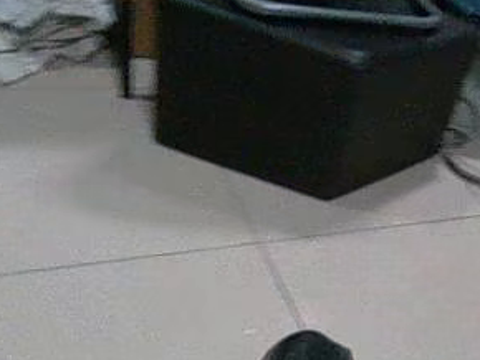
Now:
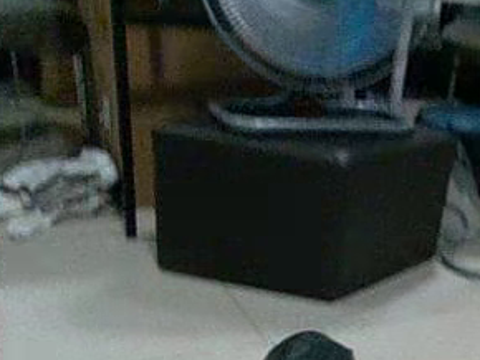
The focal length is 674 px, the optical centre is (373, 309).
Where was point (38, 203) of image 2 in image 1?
[27, 43]
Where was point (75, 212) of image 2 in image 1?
[67, 55]
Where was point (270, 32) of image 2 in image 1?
out of view
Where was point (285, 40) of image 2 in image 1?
out of view
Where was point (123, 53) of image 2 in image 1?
out of view
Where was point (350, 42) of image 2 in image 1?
out of view
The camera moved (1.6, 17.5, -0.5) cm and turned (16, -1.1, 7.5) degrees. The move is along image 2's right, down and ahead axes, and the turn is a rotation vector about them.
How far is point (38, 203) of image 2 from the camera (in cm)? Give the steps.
Same point in image 1: (27, 43)
Lens distortion: small
With the camera's turn undone = (27, 43) rotated by (-16, 1.1, -7.5) degrees = (45, 287)
Shift in y = 287 − 203 = 84 px
Pixels from centre = 287 − 309 = -22 px
Depth = (focal length × move down − pixels from centre × move ahead) / shift = (674 × 17.5 − (-22) × (-0.5)) / 84 = (11795 − 11) / 84 = 11784 / 84 = 140.3 cm
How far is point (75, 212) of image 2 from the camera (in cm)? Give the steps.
Same point in image 1: (67, 55)
Lens distortion: small
With the camera's turn undone = (67, 55) rotated by (-16, 1.1, -7.5) degrees = (82, 293)
Shift in y = 293 − 212 = 81 px
Pixels from centre = 293 − 309 = -16 px
Depth = (focal length × move down − pixels from centre × move ahead) / shift = (674 × 17.5 − (-16) × (-0.5)) / 81 = (11795 − 8) / 81 = 11787 / 81 = 145.5 cm
